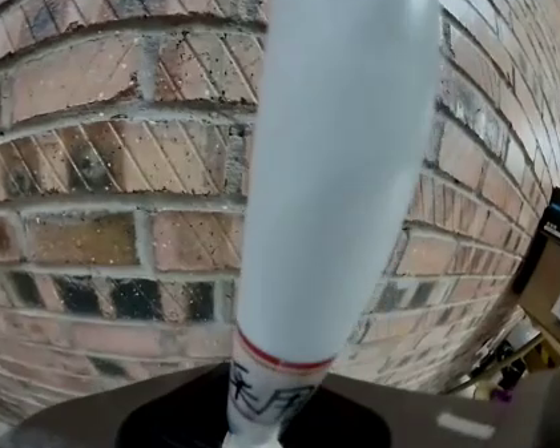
Relative to the camera, point [226, 137] sits at a depth of 12.5cm.
Relative to the camera, point [113, 307] sits at a depth of 13.2cm.
Relative to the camera, point [234, 289] sits at a depth of 16.3cm.
Relative to the camera, point [234, 257] sits at a depth of 15.3cm.
Relative to the camera, point [232, 156] sits at a depth of 13.0cm.
Relative to the camera, point [132, 348] sits at a depth of 15.1cm.
